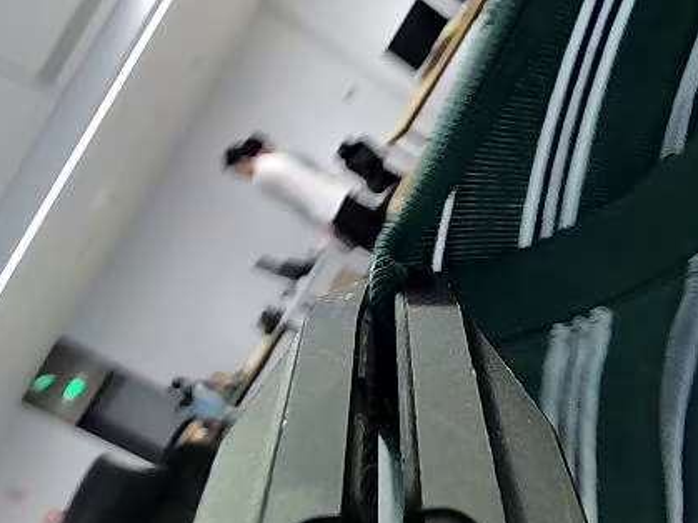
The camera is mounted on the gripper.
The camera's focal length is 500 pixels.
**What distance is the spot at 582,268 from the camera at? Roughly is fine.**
The spot at 582,268 has a depth from the camera of 111 millimeters.

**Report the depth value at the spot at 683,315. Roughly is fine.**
From the look of it, the spot at 683,315 is 111 millimeters from the camera.

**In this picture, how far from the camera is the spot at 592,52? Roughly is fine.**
From where the picture was taken, the spot at 592,52 is about 102 millimeters away.

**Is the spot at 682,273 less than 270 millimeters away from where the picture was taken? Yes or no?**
yes

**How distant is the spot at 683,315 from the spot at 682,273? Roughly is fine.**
The actual distance between the spot at 682,273 and the spot at 683,315 is close to 9 millimeters.

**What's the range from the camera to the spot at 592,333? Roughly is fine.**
Seen from the camera, the spot at 592,333 lies at a depth of 112 millimeters.

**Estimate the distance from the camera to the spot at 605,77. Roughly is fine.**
Seen from the camera, the spot at 605,77 lies at a depth of 103 millimeters.

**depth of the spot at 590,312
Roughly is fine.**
In camera coordinates, the spot at 590,312 has a depth of 112 millimeters.

